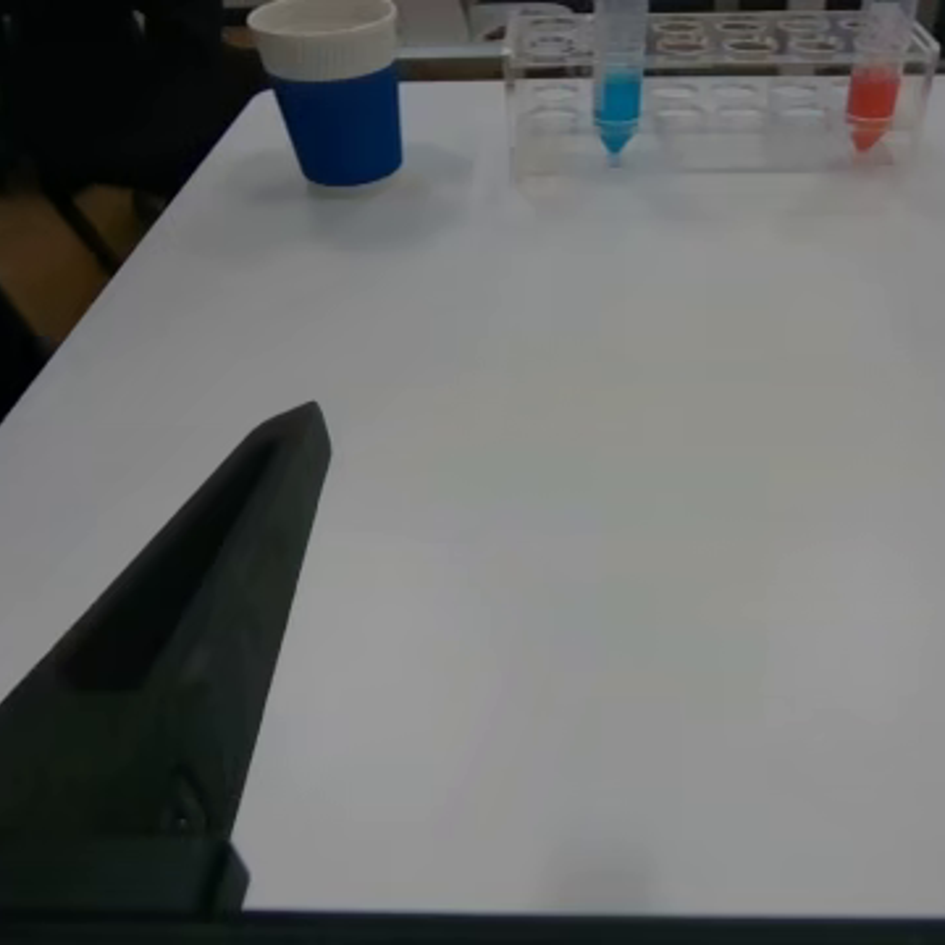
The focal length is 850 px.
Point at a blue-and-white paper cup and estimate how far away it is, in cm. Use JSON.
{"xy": [324, 38], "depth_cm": 42.2}
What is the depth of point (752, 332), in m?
0.388
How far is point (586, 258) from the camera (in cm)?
43.6
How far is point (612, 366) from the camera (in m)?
0.370
